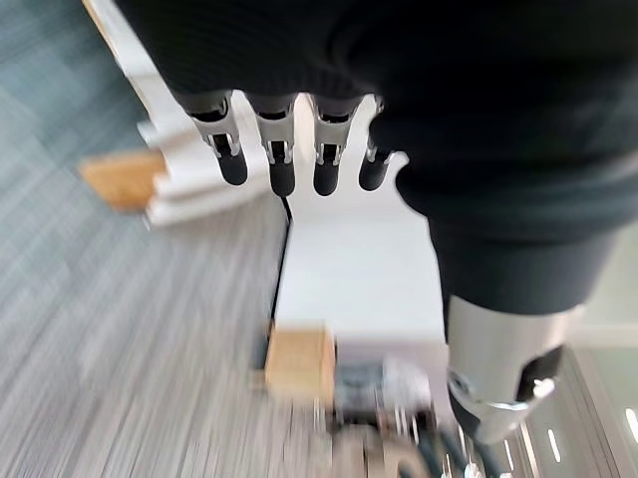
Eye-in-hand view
Report the depth value at the surface at (508, 17). Roughly 0.042 m from the viewpoint.
What's the as-the-crow-flies distance from the surface at (529, 387) to the surface at (450, 270)? The distance is about 0.044 m.
What's the z-distance of the surface at (487, 179) from the camera? The surface at (487, 179) sits about 0.056 m away.
Please tell me the depth of the surface at (450, 270) as seen from the camera. I'd say 0.074 m.
Please tell me the depth of the surface at (529, 387) as seen from the camera. That's 0.086 m.
I need to know if the surface at (175, 379) is closer than 2 m to the camera. (Y/N) Y
Find the difference in distance from the camera, the surface at (240, 252) versus the surface at (330, 86). The gap is 1.566 m.
